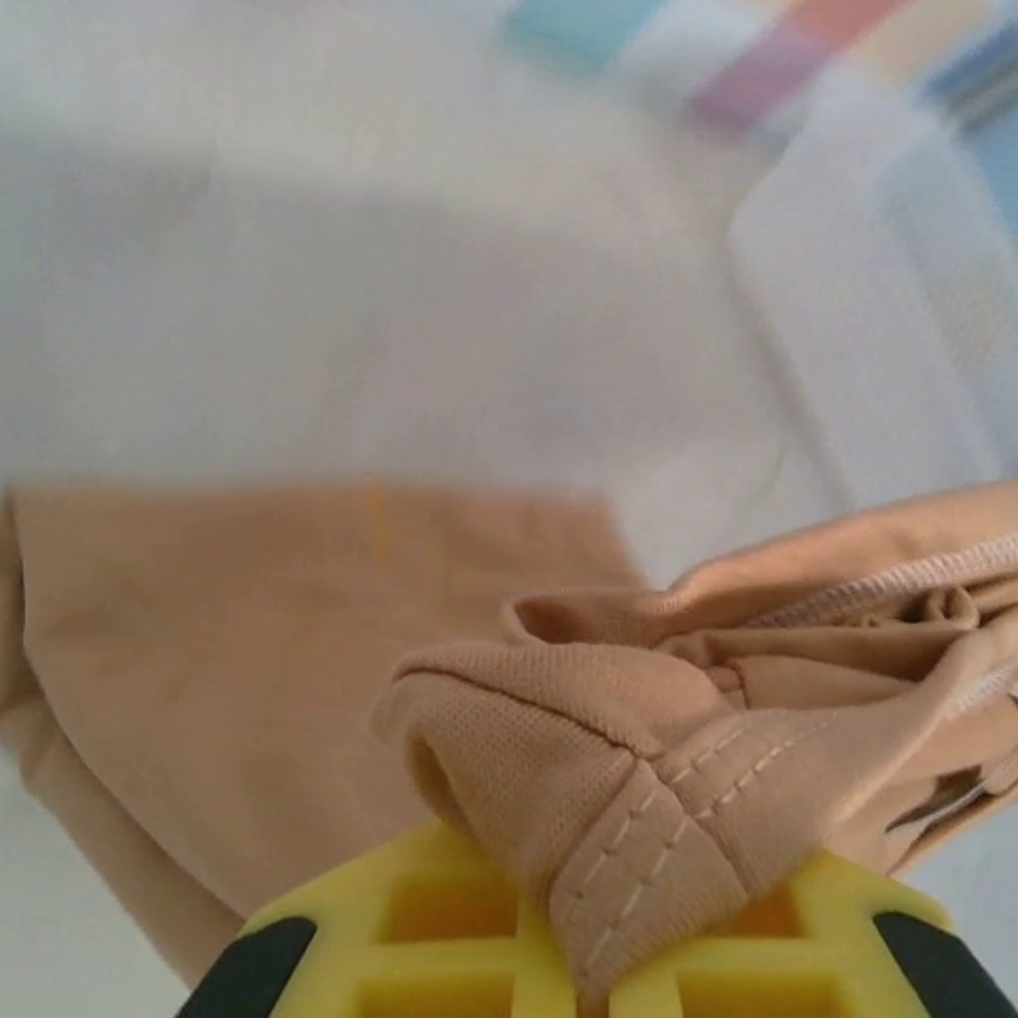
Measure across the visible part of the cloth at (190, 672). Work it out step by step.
Physical span ≈ 16.4 cm
Edge pixels: (31, 786), (447, 490)
Apparent span = √((447 − 31)² + (786 − 490)²) = 511 px
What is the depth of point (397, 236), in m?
0.35
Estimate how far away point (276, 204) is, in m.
0.32
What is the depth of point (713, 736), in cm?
6.7
